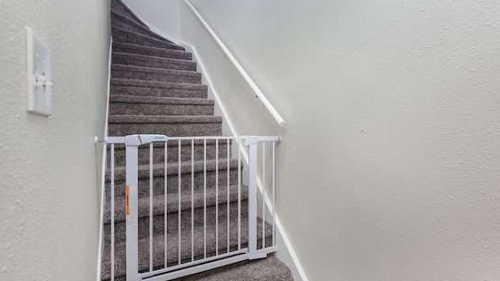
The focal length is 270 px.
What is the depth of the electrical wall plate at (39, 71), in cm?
41.7
